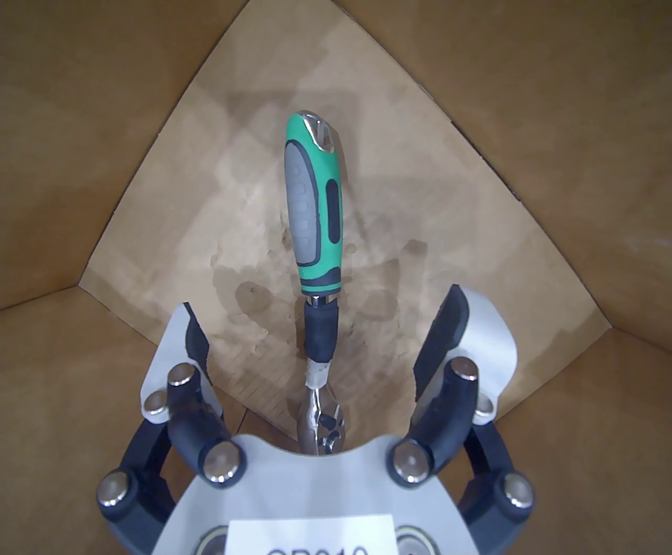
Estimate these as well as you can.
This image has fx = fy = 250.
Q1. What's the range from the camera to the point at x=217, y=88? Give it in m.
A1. 0.129 metres

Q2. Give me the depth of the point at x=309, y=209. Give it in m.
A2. 0.113 metres

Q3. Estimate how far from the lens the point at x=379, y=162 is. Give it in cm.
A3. 13.6 centimetres

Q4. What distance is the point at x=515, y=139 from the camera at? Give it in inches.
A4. 4.0 inches

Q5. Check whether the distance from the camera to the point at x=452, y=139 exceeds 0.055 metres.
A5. yes

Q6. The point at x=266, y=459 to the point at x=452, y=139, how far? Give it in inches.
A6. 6.3 inches

